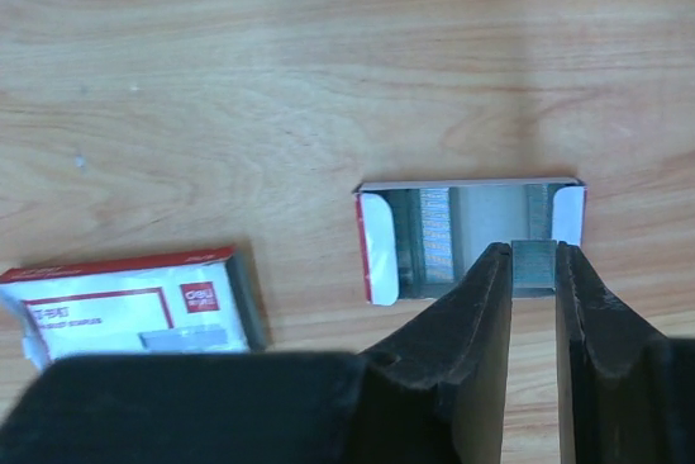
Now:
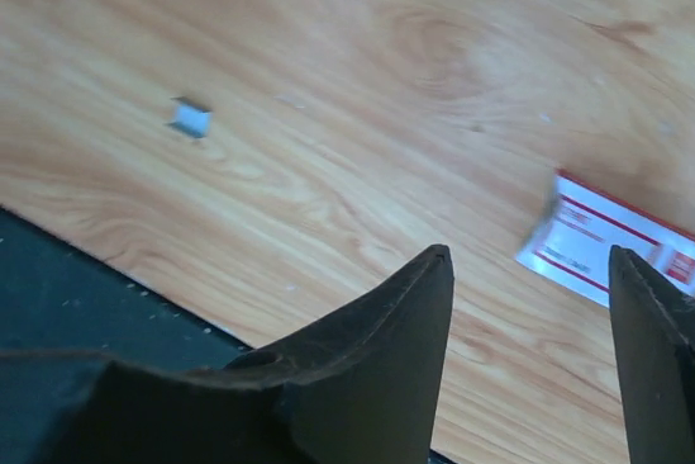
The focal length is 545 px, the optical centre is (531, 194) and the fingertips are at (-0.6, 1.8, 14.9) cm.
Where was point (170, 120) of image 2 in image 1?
out of view
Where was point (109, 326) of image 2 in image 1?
out of view
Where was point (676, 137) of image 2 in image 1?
[101, 163]
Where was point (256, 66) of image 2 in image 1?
out of view
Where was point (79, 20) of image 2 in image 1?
out of view
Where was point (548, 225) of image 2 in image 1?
[34, 336]
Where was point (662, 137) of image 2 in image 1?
[88, 171]
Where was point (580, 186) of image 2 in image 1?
[34, 281]
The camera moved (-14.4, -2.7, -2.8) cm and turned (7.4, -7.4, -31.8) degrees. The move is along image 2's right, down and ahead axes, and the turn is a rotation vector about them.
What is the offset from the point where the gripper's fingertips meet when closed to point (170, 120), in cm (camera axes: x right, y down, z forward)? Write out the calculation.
In image 1: out of view, so can't triangulate
Estimated depth ≈ 24.5 cm
Right of the camera ≈ -16.4 cm
Down from the camera ≈ -3.4 cm
Offset = (right, down, depth) - fingertips = (-16.4, -3.4, 24.5) - (-0.6, 1.8, 14.9) = (-15.8, -5.2, 9.6) cm
Would closing now pinch that exact spot? no
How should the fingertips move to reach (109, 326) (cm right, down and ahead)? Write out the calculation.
In image 1: out of view, so can't triangulate
Estimated depth ≈ 27.0 cm
Right of the camera ≈ -21.2 cm
Down from the camera ≈ 6.6 cm
Offset = (right, down, depth) - fingertips = (-21.2, 6.6, 27.0) - (-0.6, 1.8, 14.9) = (-20.6, 4.8, 12.1) cm
Would closing now pinch that exact spot? no
